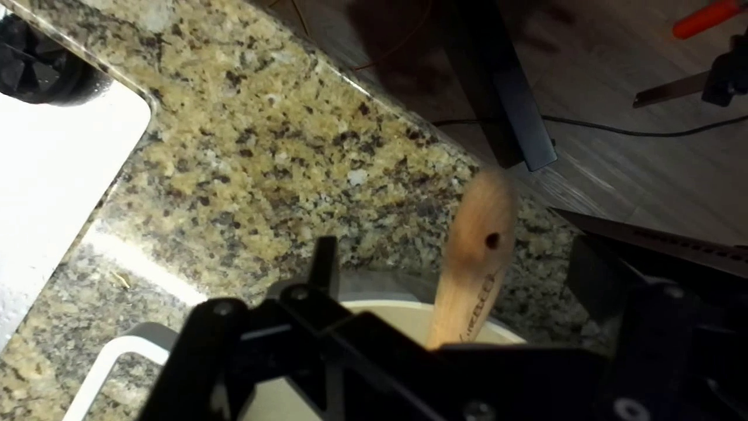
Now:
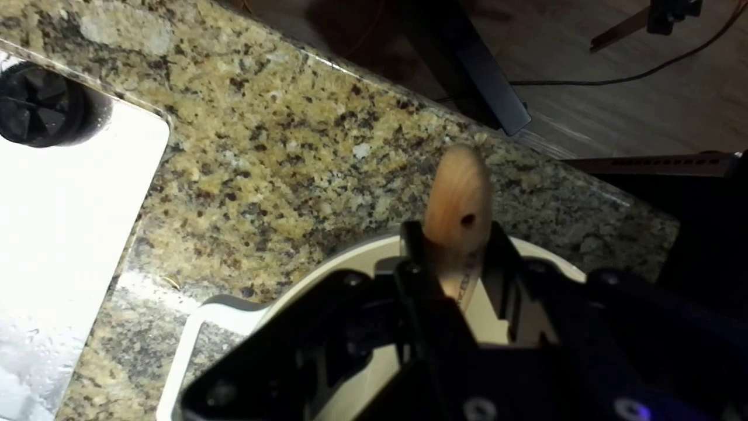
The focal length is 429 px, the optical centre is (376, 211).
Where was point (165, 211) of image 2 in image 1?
[128, 203]
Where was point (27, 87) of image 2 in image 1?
[28, 37]
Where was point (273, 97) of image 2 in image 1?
[271, 100]
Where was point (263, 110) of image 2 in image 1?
[257, 112]
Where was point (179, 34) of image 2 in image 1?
[180, 13]
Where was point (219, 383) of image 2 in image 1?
on the gripper
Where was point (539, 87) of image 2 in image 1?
[572, 127]
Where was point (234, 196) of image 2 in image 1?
[207, 201]
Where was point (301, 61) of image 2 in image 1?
[309, 66]
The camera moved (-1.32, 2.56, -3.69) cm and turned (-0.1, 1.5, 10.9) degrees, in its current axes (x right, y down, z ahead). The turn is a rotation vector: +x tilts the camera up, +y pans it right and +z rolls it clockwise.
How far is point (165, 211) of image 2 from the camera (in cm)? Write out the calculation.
Match in image 1: (128, 203)
Lens distortion: small
Corrected for the turn = (128, 203) rotated by (0.1, -1.5, -10.9) degrees = (116, 251)
Shift in x = 116 − 165 = -49 px
Pixels from centre = 116 − 376 = -260 px
Depth = (focal length × move right − pixels from centre × move ahead) ÷ shift = (429 × (-1.32) − (-260) × (-3.69)) ÷ (-49) = (-566.28 − 959.4) ÷ (-49) = -1525.68 ÷ (-49) = 31.1 cm
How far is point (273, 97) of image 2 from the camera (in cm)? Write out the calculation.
Match in image 1: (271, 100)
Lens distortion: small
Corrected for the turn = (271, 100) rotated by (0.1, -1.5, -10.9) degrees = (240, 121)
Shift in x = 240 − 273 = -33 px
Pixels from centre = 240 − 376 = -136 px
Depth = (focal length × move right − pixels from centre × move ahead) ÷ shift = (429 × (-1.32) − (-136) × (-3.69)) ÷ (-33) = (-566.28 − 501.84) ÷ (-33) = -1068.12 ÷ (-33) = 32.4 cm
